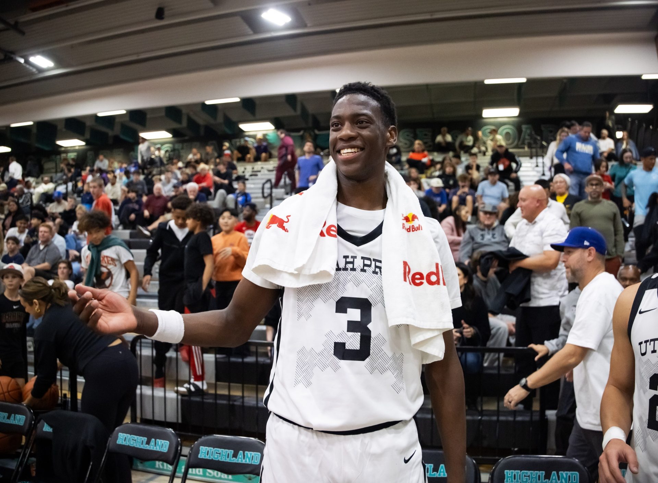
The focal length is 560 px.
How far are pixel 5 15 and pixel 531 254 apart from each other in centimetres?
1740

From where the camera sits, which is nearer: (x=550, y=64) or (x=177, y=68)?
(x=550, y=64)

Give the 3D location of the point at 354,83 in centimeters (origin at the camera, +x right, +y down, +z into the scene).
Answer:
(9, -57, 202)

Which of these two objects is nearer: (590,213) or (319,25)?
(590,213)

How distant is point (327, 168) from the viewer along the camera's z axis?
2047 millimetres

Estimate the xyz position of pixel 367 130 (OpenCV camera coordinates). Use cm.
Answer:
(13, -38, 191)

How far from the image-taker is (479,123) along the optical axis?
24.2 metres

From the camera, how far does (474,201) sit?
10422 millimetres

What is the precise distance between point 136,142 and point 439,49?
17044 millimetres

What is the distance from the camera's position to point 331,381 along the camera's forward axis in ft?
5.66

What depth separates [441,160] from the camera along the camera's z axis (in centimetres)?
1644

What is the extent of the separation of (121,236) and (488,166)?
8851 mm

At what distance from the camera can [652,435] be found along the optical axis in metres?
2.09

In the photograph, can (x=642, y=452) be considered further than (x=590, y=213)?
No

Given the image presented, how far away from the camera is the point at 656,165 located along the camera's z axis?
29.8 feet

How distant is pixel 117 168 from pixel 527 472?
21.9 m

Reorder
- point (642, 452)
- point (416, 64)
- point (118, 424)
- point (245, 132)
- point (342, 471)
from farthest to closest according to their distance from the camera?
1. point (245, 132)
2. point (416, 64)
3. point (118, 424)
4. point (642, 452)
5. point (342, 471)

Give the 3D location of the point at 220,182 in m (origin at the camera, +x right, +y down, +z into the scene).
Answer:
(-2.74, -1.48, 14.22)

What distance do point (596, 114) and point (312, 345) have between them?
80.0ft

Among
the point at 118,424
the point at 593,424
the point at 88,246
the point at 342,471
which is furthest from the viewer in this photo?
the point at 88,246

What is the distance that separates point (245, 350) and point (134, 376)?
2.01m

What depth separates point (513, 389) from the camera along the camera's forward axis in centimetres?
355

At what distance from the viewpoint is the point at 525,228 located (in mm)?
5953
